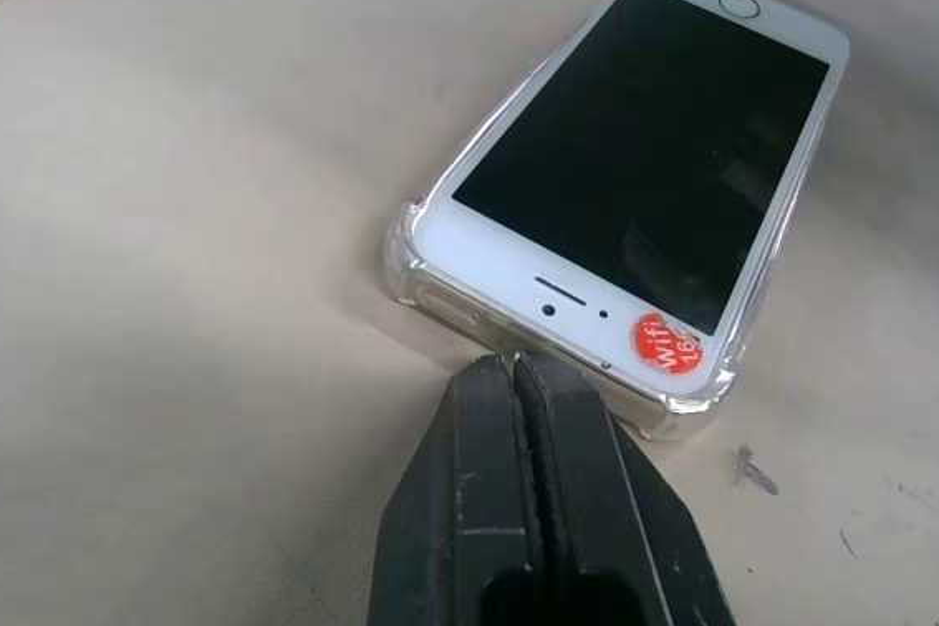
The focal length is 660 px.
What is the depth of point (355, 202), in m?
0.122
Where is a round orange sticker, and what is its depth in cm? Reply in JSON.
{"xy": [666, 345], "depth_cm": 10.6}
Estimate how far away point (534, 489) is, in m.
0.066
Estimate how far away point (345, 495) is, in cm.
9.5
